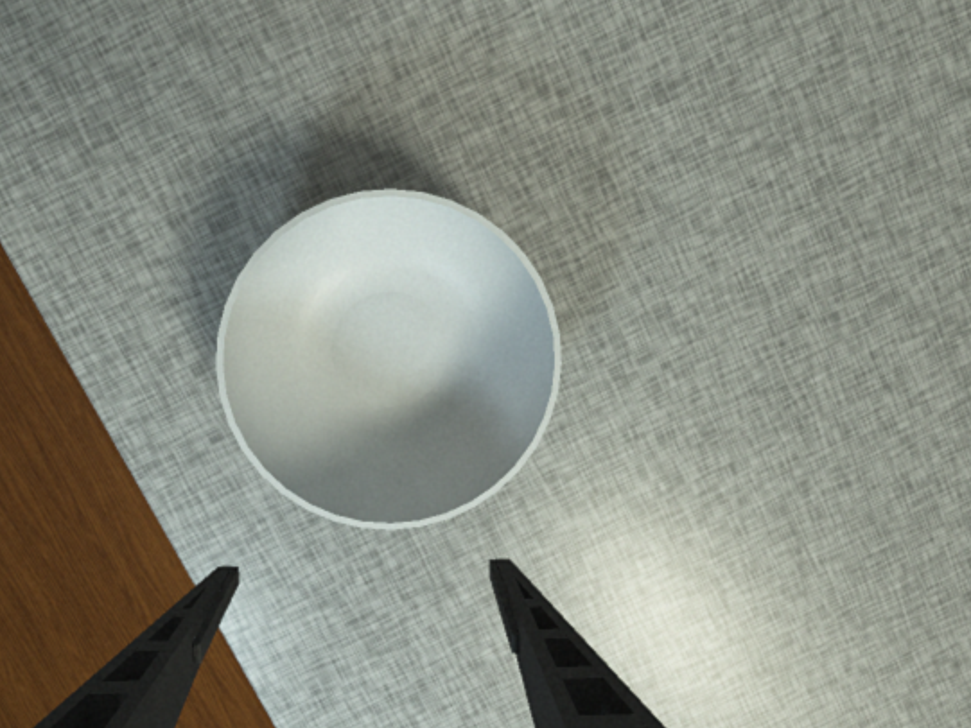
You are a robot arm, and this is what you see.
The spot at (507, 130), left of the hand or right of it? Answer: Right.
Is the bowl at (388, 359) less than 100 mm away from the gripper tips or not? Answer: No.
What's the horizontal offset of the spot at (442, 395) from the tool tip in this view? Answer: 33 mm to the right.
